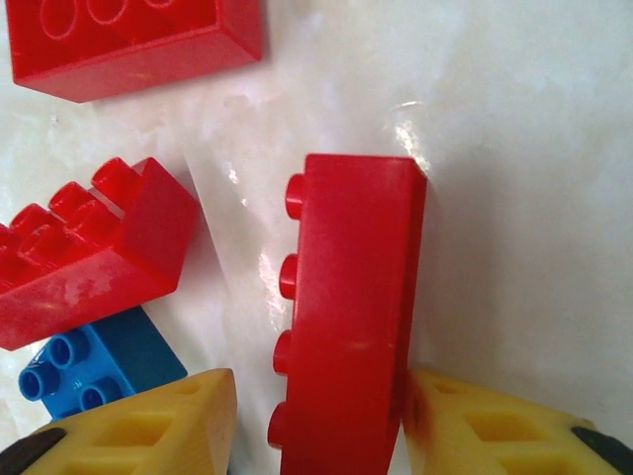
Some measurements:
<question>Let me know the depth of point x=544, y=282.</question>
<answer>85 mm.</answer>
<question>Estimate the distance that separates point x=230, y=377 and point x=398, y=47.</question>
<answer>86 mm.</answer>
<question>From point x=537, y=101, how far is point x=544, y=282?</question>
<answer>39 mm.</answer>
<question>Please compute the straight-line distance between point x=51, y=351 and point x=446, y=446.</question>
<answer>102 mm.</answer>
